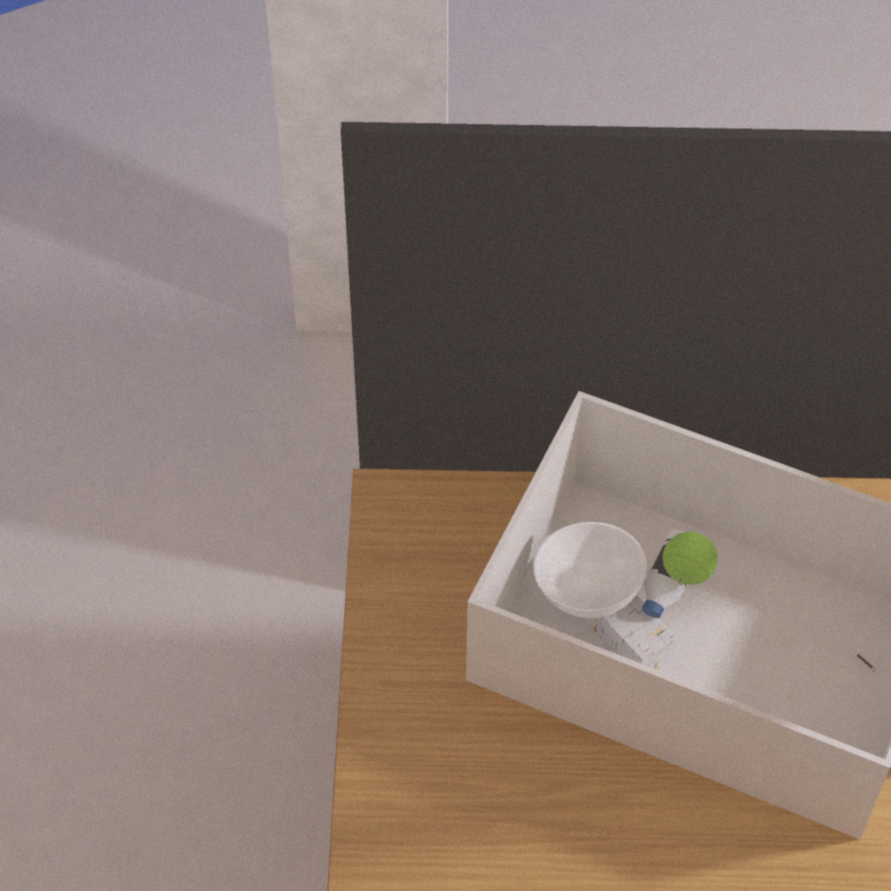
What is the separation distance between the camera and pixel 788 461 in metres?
3.417

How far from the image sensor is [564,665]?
2695 millimetres

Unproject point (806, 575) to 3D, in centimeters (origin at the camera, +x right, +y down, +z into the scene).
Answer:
(54.7, 19.6, 295.9)

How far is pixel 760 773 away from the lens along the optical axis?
2.690m

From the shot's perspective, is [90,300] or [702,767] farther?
[90,300]

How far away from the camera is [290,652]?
3736 millimetres

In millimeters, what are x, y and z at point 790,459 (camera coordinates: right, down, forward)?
(603, 24, 3413)

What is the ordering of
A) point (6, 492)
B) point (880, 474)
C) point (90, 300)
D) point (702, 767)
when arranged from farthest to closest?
point (90, 300) → point (6, 492) → point (880, 474) → point (702, 767)

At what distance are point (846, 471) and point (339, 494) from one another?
3.452ft

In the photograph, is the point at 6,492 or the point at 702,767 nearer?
the point at 702,767

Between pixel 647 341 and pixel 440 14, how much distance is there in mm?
752

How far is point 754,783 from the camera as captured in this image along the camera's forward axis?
107.03 inches

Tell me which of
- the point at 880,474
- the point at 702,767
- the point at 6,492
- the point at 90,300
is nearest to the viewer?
the point at 702,767

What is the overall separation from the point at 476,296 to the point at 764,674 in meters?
0.738

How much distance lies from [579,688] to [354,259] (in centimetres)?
76.1

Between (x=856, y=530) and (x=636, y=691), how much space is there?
43.6 cm

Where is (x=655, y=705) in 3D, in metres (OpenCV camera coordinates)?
(0.287, 0.355, 2.671)

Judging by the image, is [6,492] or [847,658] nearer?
[847,658]

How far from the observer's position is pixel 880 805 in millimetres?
2740

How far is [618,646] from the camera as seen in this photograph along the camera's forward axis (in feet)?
9.325

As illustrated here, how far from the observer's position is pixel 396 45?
353.1 centimetres

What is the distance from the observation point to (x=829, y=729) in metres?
2.806

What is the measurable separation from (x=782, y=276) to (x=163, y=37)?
87.35 inches
